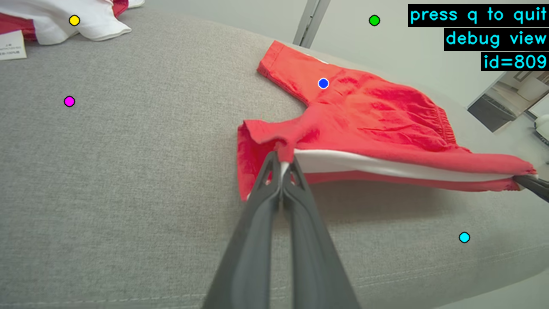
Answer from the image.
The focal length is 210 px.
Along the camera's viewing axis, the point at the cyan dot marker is 255 mm out.
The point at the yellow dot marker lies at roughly 230 mm from the camera.
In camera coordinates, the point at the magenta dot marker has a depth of 186 mm.
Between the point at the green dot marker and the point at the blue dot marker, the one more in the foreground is the point at the blue dot marker.
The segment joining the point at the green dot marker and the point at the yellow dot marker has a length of 919 mm.
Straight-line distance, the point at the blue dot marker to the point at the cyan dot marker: 288 mm.
